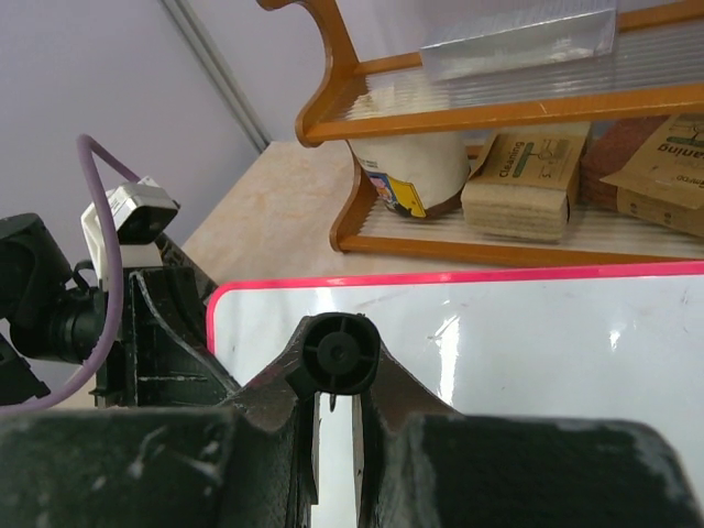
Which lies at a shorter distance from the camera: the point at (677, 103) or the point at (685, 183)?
the point at (677, 103)
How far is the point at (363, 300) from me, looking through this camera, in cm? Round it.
26 cm
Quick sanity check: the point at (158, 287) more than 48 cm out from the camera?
no
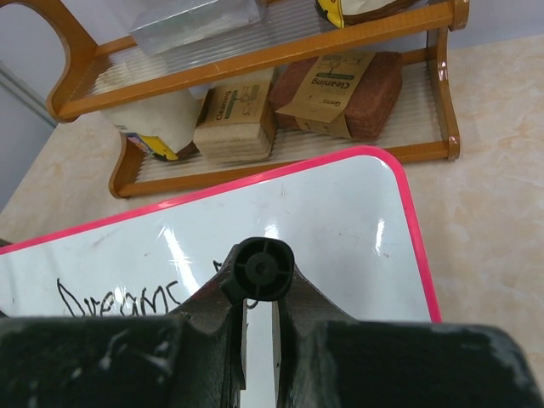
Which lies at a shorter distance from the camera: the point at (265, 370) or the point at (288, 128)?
the point at (265, 370)
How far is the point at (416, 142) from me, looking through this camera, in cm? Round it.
41 cm
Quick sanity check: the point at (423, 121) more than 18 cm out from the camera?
yes
